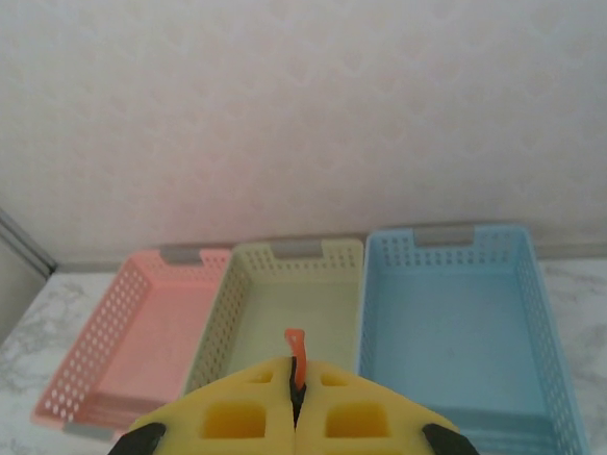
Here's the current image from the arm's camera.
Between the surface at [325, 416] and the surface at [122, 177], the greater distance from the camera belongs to the surface at [122, 177].
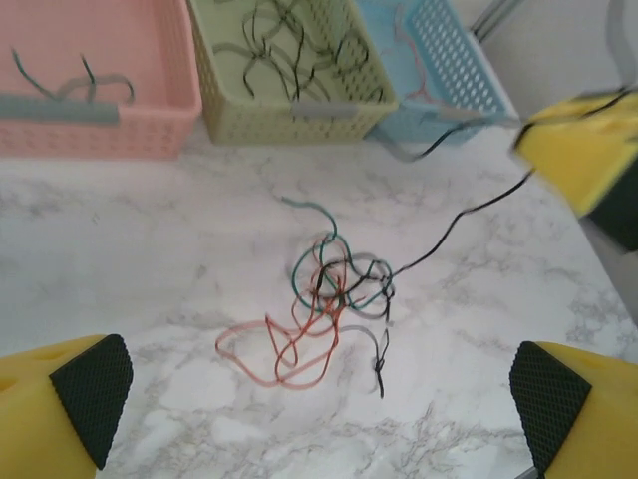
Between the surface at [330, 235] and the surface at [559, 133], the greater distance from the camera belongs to the surface at [330, 235].
